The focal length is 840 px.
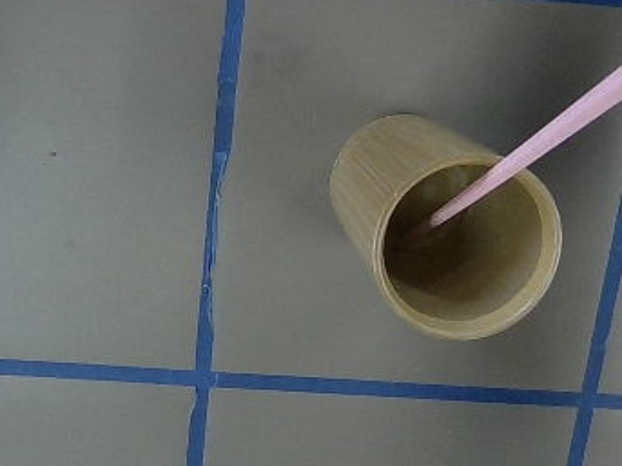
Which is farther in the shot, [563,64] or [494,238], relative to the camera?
[563,64]

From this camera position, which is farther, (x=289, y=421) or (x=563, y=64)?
(x=289, y=421)

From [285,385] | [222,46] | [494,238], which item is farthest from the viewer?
[285,385]

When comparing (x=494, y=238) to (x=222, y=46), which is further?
(x=222, y=46)

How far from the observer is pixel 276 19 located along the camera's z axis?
0.453 metres

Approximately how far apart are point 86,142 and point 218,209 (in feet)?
0.272

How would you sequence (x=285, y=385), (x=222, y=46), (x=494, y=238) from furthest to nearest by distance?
(x=285, y=385) → (x=222, y=46) → (x=494, y=238)

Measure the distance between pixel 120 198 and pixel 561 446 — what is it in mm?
313

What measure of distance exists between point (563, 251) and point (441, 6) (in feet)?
0.528

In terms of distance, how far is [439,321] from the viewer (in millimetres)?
374

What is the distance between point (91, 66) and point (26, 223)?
0.097 metres

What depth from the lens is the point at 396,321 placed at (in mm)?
508

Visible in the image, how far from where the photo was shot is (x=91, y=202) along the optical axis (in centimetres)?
46.7

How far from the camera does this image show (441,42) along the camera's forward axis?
1.531 ft

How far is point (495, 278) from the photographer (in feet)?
1.320

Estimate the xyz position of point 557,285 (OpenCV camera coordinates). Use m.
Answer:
(0.145, 0.031, 0.513)

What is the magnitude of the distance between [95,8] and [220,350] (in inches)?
8.21

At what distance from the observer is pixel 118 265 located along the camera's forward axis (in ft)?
1.573

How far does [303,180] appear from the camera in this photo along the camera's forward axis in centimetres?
47.8

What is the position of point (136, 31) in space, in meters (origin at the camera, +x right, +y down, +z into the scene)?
(-0.093, -0.108, 0.446)

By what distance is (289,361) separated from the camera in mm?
507

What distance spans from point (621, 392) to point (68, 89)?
37.8 cm

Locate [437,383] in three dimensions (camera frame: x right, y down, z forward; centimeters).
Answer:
(7.6, 9.1, 52.2)
